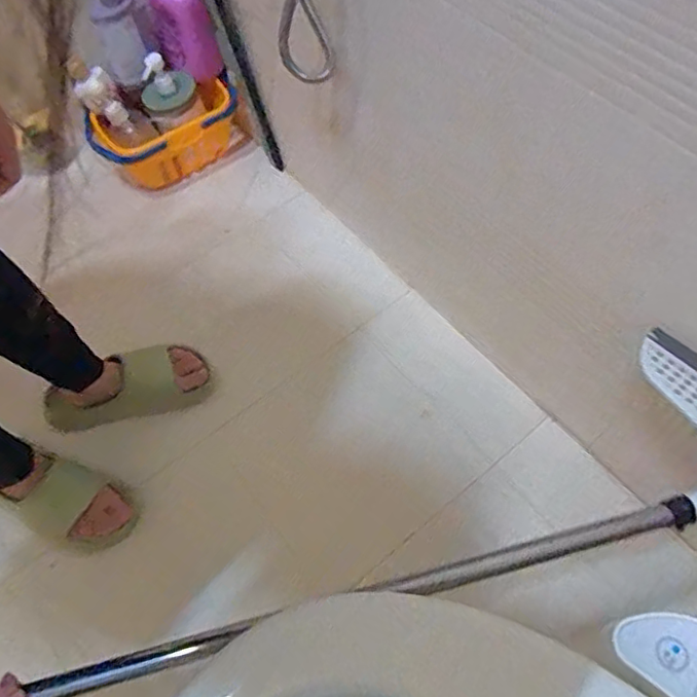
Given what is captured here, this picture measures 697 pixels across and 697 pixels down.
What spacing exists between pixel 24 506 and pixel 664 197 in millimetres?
860

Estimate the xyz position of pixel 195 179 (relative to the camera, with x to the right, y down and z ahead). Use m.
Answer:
(-0.302, -0.334, 1.153)

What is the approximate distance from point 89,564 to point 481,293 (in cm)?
68.7

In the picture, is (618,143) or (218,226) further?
(218,226)

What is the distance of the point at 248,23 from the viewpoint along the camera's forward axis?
2.972 feet

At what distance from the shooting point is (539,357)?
0.827 m

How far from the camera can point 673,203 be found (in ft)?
1.729

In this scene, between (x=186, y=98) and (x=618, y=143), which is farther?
(x=186, y=98)

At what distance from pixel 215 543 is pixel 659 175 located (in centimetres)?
73.1

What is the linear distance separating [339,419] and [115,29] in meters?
0.755

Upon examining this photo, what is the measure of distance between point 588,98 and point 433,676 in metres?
0.487

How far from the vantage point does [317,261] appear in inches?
41.36

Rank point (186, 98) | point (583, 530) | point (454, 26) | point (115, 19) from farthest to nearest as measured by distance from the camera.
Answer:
point (186, 98) > point (115, 19) > point (454, 26) > point (583, 530)

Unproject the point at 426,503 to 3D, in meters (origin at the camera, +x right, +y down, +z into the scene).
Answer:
(0.115, 0.230, 0.877)

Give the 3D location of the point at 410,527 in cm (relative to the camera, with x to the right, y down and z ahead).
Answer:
(9.1, 26.3, 86.6)

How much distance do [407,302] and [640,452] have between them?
41.4 centimetres

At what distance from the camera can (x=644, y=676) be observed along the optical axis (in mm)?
354

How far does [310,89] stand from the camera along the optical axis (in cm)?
92.0

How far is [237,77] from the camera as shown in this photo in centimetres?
107.2

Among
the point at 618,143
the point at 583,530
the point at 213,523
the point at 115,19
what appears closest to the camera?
the point at 583,530

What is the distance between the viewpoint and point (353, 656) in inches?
15.21

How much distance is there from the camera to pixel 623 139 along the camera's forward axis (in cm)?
52.5
